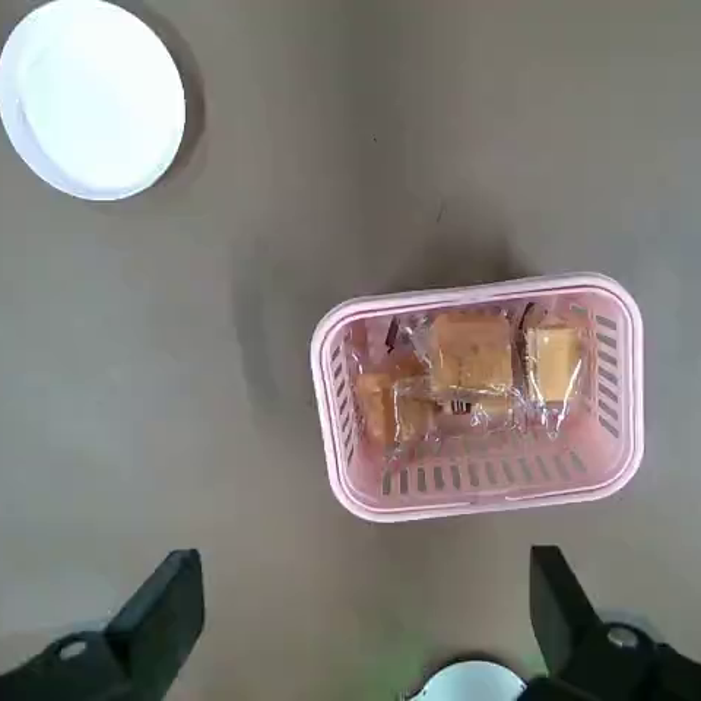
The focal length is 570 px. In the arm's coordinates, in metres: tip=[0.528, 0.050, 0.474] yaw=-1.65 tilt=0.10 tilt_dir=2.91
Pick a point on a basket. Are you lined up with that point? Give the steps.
Basket: at (370, 481)
Going straight down, the gripper lands at: (402, 309)
Error right in the picture ~ -0.029 m
Error up in the picture ~ -0.149 m
Picture right, in the arm's axes = (cos(yaw), sin(yaw)) = (cos(-1.65), sin(-1.65)) = (-0.079, -0.997)
Picture up, in the arm's axes = (-sin(yaw), cos(yaw)) = (0.997, -0.079)
Move = error right * picture right + error up * picture up = -0.029 * (-0.079, -0.997) + (-0.149) * (0.997, -0.079) = (-0.146, 0.041) m
Goal = tip + move = (0.528, 0.050) + (-0.146, 0.041) = (0.382, 0.091) m
Length of the move = sqrt((-0.146)**2 + 0.041**2) = 0.152 m
Lined up (within 0.02 m)? 0.152 >= 0.02, so no
